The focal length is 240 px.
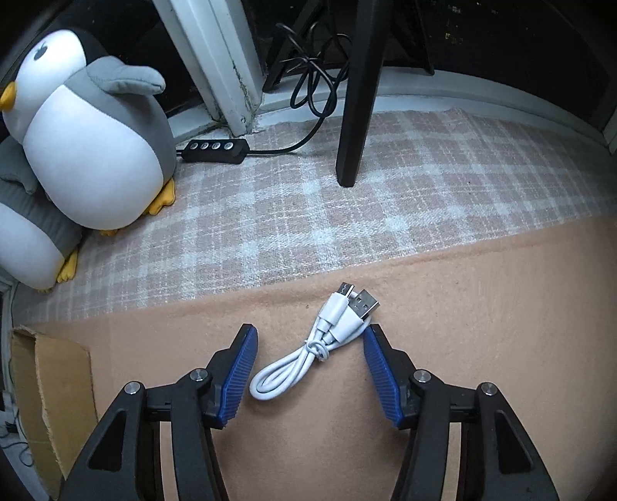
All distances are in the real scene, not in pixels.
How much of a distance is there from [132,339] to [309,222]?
0.527 ft

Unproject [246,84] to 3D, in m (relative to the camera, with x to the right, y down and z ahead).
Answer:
(-0.056, -0.161, 0.158)

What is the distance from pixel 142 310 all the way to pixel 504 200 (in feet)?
0.979

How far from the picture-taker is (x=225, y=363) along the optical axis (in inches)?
3.34

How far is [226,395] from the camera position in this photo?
0.231 feet

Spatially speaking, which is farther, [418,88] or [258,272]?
[418,88]

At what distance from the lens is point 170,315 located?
141 millimetres

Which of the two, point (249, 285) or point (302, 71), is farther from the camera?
point (302, 71)

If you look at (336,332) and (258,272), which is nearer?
(336,332)

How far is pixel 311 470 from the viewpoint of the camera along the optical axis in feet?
0.329

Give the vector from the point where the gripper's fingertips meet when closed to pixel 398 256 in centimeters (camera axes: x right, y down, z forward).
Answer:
(5.2, -4.4, 0.9)

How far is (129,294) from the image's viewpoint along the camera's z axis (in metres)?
0.154

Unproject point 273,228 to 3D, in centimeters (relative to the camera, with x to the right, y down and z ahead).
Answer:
(-2.4, -2.6, 15.3)

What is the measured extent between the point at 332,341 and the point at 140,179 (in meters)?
0.176

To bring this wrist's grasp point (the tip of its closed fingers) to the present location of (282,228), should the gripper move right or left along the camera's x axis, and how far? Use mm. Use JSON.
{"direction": "left", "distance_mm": 19}

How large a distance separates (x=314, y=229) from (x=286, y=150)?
7.4 cm

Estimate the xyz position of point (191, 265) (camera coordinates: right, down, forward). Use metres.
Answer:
(-0.083, -0.002, 0.153)

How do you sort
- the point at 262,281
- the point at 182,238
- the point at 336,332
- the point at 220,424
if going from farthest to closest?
1. the point at 182,238
2. the point at 262,281
3. the point at 336,332
4. the point at 220,424

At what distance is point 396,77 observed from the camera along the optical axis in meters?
0.179

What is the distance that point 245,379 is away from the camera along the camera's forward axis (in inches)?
3.72

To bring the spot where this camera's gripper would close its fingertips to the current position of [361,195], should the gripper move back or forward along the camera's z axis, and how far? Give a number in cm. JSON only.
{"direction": "forward", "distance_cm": 2.5}

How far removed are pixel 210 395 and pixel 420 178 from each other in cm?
18.3

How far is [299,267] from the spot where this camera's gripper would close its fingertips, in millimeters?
39

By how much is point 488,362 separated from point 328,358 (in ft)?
0.329

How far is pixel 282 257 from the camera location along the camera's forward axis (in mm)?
146

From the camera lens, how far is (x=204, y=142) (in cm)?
18.1

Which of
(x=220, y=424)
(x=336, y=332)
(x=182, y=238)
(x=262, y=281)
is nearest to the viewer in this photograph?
(x=220, y=424)
